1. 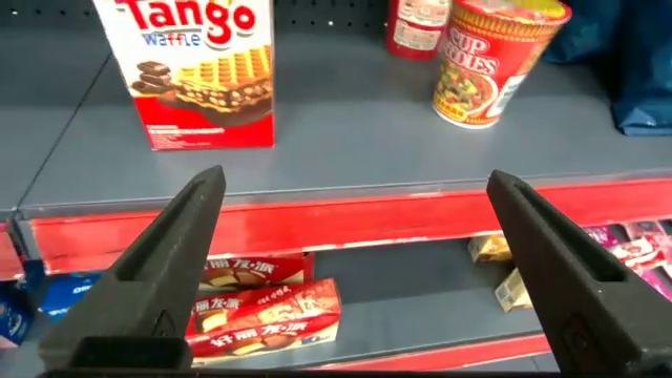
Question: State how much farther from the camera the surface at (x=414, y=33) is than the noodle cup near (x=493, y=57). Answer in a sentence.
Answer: That's about 14.1 centimeters.

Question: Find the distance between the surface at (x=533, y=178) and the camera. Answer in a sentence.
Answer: It's roughly 29.9 centimeters from the lens.

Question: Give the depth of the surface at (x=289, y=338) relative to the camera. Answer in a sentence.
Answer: The surface at (x=289, y=338) sits about 58.2 centimeters away.

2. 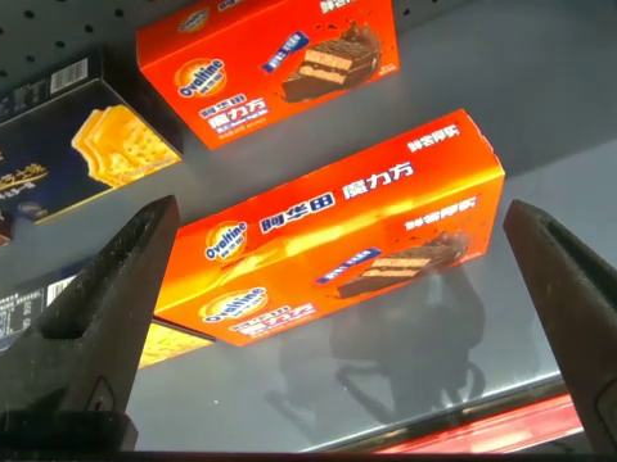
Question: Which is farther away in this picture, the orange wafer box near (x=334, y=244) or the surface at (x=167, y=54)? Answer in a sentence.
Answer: I'd go with the surface at (x=167, y=54).

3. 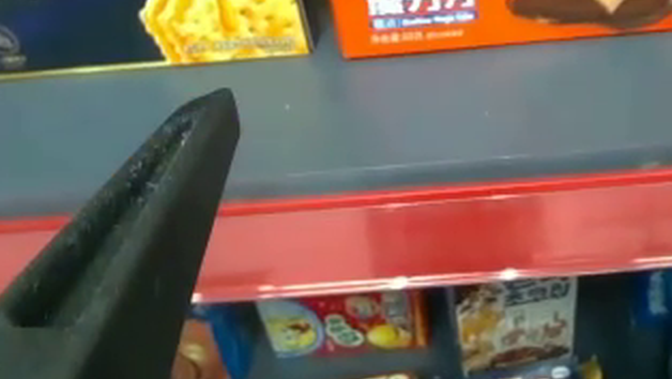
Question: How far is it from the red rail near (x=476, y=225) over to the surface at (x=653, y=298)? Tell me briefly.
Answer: Estimated: 44.6 centimeters.

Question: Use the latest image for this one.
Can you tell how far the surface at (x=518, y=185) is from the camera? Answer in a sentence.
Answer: It's 26.7 centimeters away.

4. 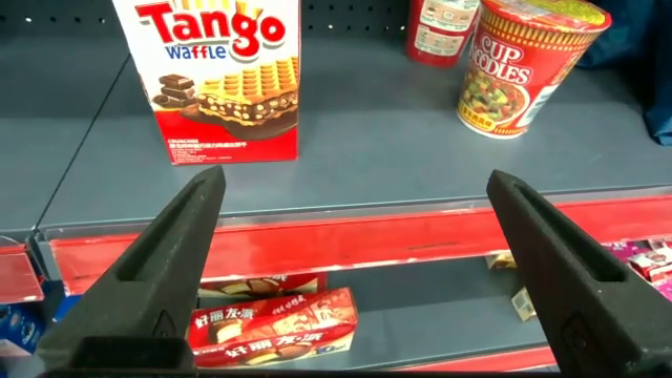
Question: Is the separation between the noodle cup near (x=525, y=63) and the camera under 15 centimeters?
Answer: no

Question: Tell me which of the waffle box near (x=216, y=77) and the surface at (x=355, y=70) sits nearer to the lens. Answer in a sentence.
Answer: It's the waffle box near (x=216, y=77).

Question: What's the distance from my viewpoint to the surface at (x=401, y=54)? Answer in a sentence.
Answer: The camera is 45.3 centimeters from the surface at (x=401, y=54).

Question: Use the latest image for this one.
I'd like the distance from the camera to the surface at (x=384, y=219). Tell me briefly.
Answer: 25.6 centimeters or so.

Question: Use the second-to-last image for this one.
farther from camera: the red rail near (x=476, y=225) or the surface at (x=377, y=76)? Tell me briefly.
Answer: The surface at (x=377, y=76).

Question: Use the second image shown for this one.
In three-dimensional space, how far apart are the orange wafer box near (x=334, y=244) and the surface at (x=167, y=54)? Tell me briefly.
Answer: Roughly 18.7 centimeters.

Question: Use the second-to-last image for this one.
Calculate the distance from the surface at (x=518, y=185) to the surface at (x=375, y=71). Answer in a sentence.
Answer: It comes to 9.6 centimeters.

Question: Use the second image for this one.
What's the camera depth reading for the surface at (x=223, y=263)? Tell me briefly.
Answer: Estimated at 19.9 centimeters.

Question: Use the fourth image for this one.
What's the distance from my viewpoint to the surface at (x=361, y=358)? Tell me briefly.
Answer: 63.2 centimeters or so.

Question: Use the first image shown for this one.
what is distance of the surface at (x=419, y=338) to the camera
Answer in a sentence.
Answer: The camera is 67.3 centimeters from the surface at (x=419, y=338).

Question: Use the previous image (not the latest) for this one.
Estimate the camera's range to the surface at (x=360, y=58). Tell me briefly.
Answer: Maybe 33.6 centimeters.

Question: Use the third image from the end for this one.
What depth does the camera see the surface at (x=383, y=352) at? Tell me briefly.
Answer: About 26.2 centimeters from the camera.

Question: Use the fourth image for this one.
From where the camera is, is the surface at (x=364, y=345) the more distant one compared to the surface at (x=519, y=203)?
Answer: yes

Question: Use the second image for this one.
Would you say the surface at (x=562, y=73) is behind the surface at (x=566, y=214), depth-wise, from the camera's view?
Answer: yes

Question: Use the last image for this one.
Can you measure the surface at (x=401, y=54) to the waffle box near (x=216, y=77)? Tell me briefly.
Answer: Somewhere around 29.7 centimeters.

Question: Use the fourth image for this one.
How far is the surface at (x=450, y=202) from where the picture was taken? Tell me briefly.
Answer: About 26.6 centimeters from the camera.

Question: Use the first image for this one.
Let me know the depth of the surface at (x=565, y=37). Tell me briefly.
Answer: About 47.4 centimeters from the camera.

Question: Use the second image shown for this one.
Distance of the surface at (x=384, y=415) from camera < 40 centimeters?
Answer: yes

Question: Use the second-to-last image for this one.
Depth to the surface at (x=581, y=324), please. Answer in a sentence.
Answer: The depth is 67.1 centimeters.

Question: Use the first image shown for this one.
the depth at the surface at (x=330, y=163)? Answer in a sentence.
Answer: That's 28.9 centimeters.

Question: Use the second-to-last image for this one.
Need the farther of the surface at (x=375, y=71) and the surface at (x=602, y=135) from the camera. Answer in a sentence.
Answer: The surface at (x=375, y=71) sits farther back.

